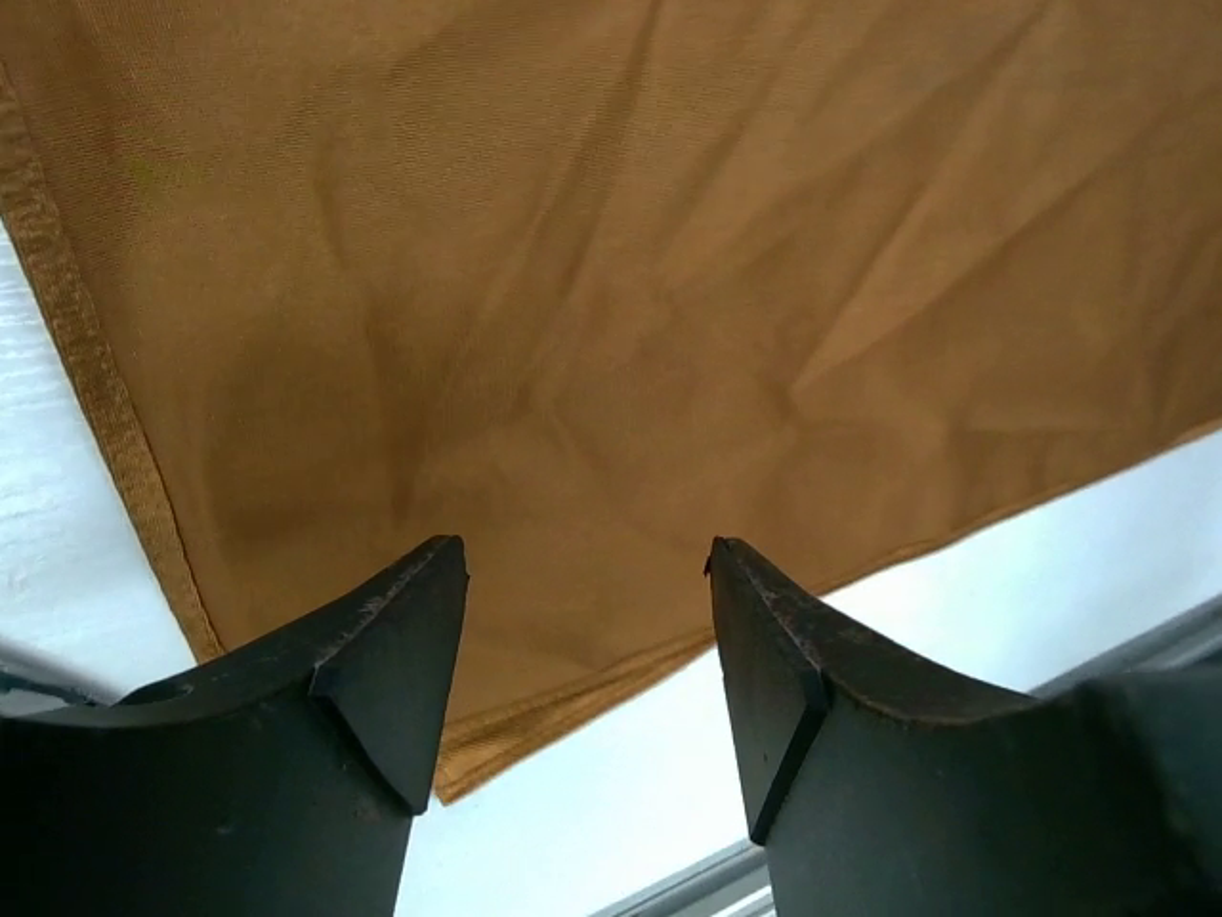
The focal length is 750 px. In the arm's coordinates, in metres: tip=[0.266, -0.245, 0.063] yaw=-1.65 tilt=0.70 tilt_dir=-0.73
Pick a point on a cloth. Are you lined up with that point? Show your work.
Cloth: pixel (587, 287)
Spot straight below the gripper: (505, 475)
Gap right in the image ≈ 0.024 m
Gap up in the image ≈ 0.046 m
Image right, in the arm's axes = (cos(yaw), sin(yaw)) = (cos(-1.65), sin(-1.65)) = (-0.079, -0.997)
Image up, in the arm's axes = (-sin(yaw), cos(yaw)) = (0.997, -0.079)
Move = gap right × image right + gap up × image up = 0.024 × (-0.079, -0.997) + 0.046 × (0.997, -0.079) = (0.044, -0.028) m
Goal = tip + move = (0.266, -0.245) + (0.044, -0.028) = (0.310, -0.273) m
Length of the move = √(0.044² + (-0.028)²) = 0.052 m
Lined up (within 0.02 m)? 0.052 ≥ 0.02, so no
